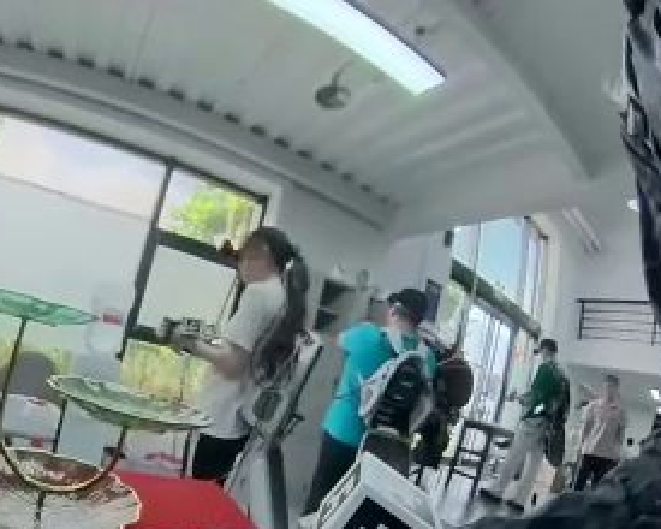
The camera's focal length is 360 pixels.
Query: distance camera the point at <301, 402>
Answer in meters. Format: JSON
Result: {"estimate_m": 2.677}
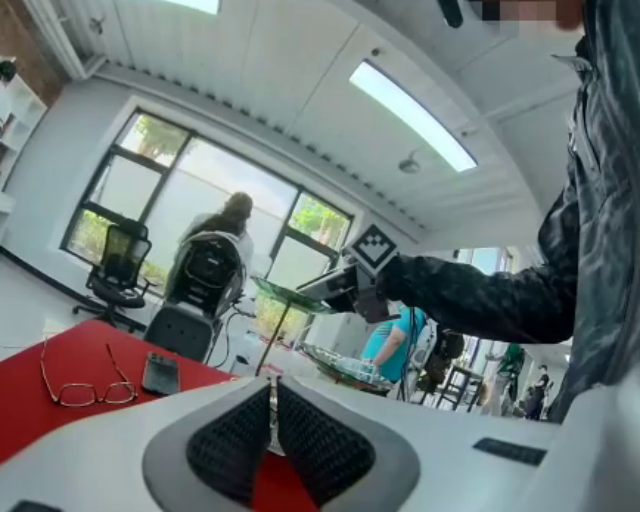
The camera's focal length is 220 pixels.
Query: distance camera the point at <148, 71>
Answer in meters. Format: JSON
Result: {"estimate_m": 1.842}
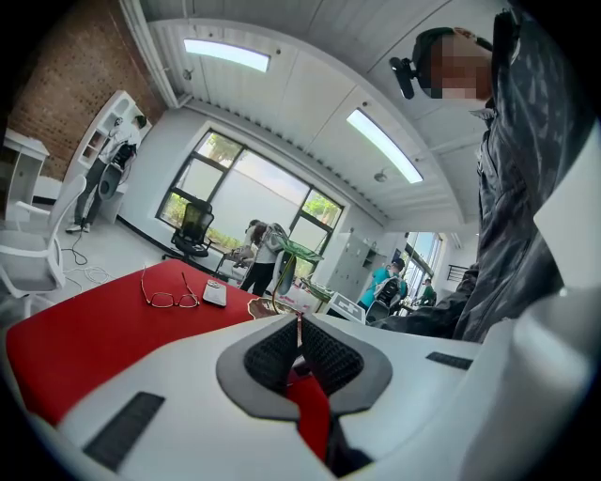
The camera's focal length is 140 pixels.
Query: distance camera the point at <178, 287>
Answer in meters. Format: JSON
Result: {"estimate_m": 0.339}
